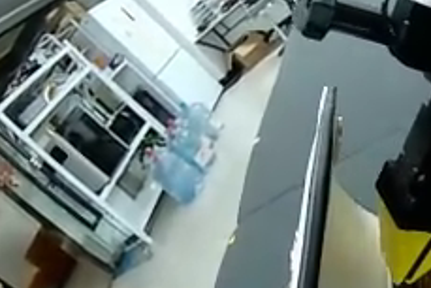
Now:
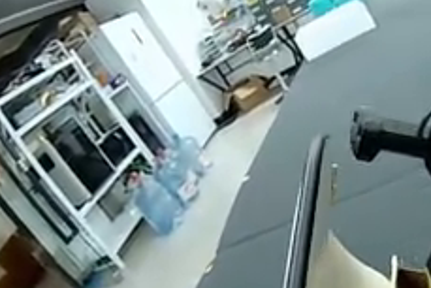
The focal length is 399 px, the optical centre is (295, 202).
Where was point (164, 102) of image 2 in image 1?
[166, 73]
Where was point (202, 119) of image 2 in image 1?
[207, 83]
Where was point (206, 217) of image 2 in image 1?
[225, 180]
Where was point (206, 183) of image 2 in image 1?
[220, 145]
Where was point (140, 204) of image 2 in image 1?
[158, 177]
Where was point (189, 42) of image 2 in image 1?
[181, 10]
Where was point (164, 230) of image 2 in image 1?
[187, 198]
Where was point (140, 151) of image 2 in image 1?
[150, 125]
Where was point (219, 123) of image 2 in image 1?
[224, 83]
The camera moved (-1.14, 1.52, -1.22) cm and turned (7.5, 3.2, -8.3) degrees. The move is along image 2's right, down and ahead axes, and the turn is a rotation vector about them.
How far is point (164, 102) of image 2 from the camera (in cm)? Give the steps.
Same point in image 1: (166, 73)
Lens distortion: too large to triangulate
Depth: about 434.0 cm
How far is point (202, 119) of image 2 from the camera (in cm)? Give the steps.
Same point in image 1: (207, 83)
Lens distortion: too large to triangulate
Depth: about 486.4 cm
